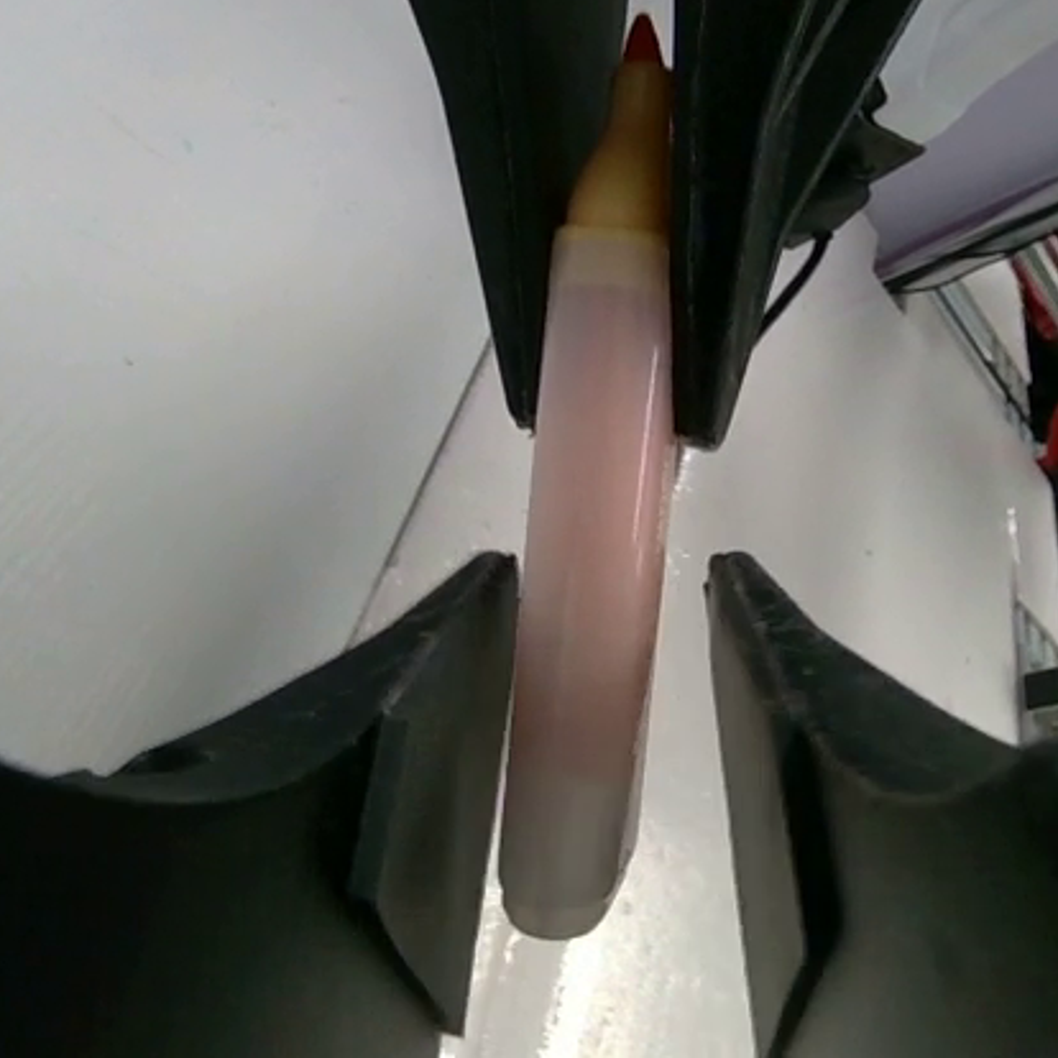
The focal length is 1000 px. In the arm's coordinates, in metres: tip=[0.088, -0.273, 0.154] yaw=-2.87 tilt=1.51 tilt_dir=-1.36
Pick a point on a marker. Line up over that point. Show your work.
Marker: pixel (606, 451)
Going straight down, the gripper lands at: (139, 765)
Offset right in the picture ≈ -0.032 m (as if seen from straight overhead; perspective puts the point's pixel right of the landing spot)
Offset up in the picture ≈ -0.009 m (as if seen from straight overhead; perspective puts the point's pixel above the landing spot)
Picture right, in the arm's axes = (cos(yaw), sin(yaw)) = (cos(-2.87), sin(-2.87)) = (-0.963, -0.268)
Picture up, in the arm's axes = (-sin(yaw), cos(yaw)) = (0.268, -0.963)
Move = offset right × picture right + offset up × picture up = -0.032 × (-0.963, -0.268) + (-0.009) × (0.268, -0.963) = (0.028, 0.017) m
New position = tip + move = (0.088, -0.273) + (0.028, 0.017) = (0.116, -0.256) m
Distance to move = √(0.028² + 0.017²) = 0.033 m
Lined up to begin with (within 0.02 m)? 0.033 ≥ 0.02, so no
